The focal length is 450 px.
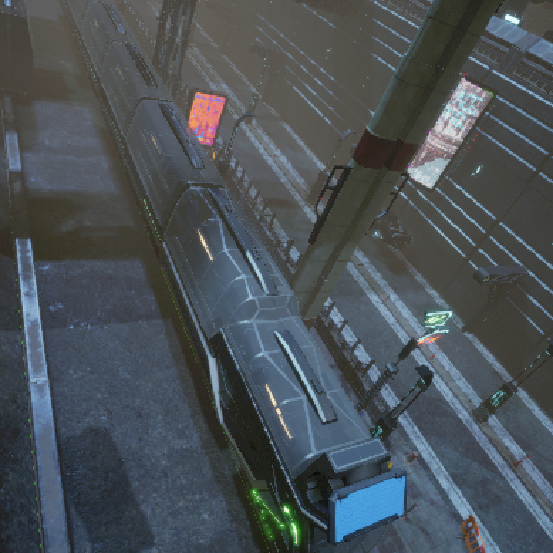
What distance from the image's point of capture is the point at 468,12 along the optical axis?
13.5m

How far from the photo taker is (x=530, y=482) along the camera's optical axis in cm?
2012

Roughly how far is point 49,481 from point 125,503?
254cm

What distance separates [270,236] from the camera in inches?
1024

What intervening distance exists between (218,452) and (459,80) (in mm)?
24207

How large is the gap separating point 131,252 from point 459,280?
19.4 metres

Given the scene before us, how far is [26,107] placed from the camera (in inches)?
1211

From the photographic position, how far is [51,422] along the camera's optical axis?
14967 millimetres

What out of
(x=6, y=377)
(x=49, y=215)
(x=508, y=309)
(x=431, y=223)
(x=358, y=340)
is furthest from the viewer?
(x=431, y=223)

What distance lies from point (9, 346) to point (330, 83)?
30941 mm

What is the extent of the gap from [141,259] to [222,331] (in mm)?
9887

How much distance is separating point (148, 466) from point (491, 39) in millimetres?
28188

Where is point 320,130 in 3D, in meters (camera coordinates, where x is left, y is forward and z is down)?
(-3.71, 38.82, -12.48)

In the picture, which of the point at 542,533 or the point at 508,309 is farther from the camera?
the point at 508,309

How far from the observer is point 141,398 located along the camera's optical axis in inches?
694

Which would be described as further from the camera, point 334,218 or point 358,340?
point 358,340

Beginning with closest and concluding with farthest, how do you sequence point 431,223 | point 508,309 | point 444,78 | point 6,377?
point 444,78 → point 6,377 → point 508,309 → point 431,223

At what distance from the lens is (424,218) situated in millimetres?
29862

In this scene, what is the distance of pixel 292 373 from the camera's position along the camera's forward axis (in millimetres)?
15350

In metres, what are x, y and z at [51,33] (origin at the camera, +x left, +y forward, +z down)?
(21.23, 42.26, -22.97)

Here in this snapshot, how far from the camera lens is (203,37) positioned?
55131 mm

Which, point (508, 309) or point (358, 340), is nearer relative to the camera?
point (358, 340)

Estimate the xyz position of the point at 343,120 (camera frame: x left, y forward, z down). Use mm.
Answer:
(-5247, 36121, -12383)
